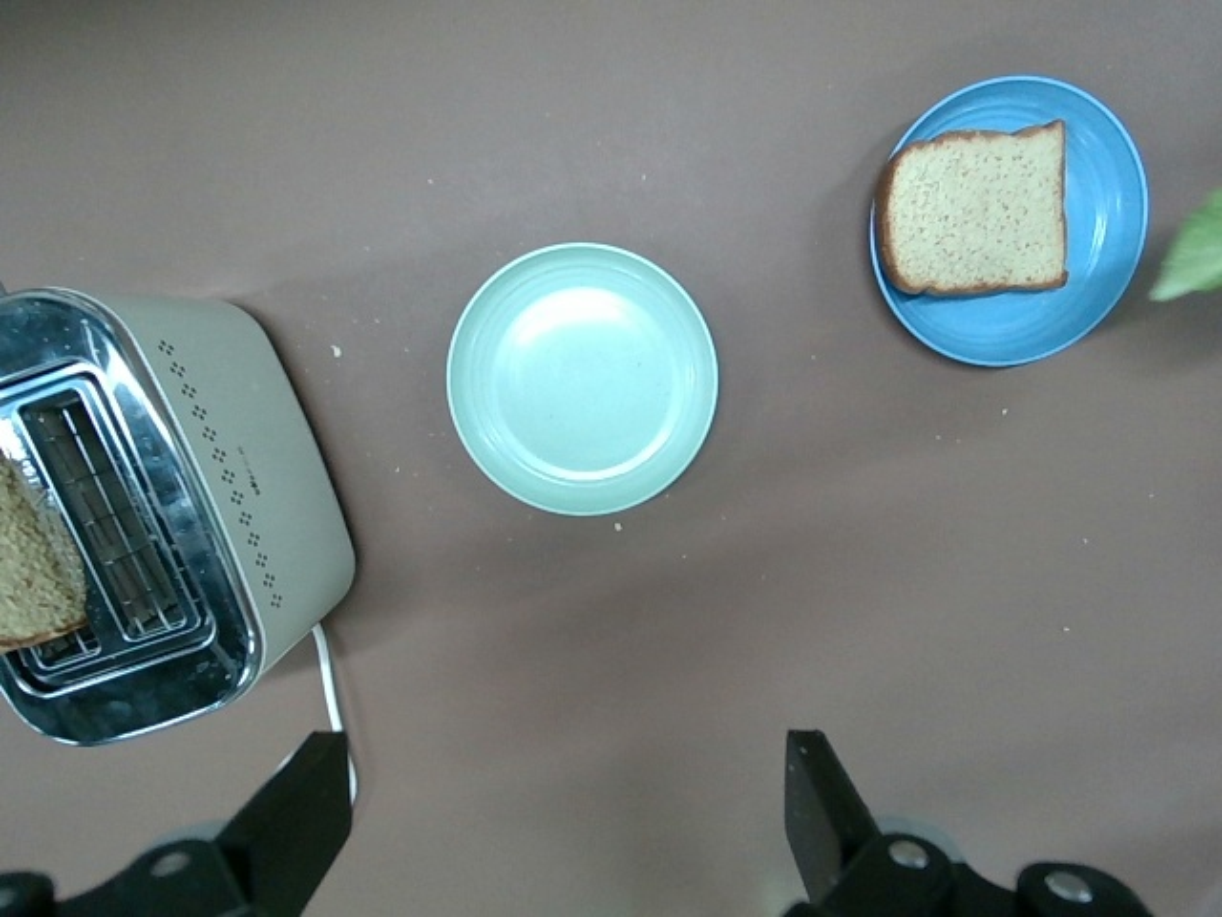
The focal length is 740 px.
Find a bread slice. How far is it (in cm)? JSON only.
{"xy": [969, 205], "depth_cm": 51.1}
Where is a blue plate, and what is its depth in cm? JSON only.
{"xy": [583, 358], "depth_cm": 55.7}
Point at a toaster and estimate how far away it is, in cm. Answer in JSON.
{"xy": [155, 425], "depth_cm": 39.0}
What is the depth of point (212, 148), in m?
0.533
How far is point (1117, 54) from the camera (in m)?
0.525
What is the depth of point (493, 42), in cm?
52.1
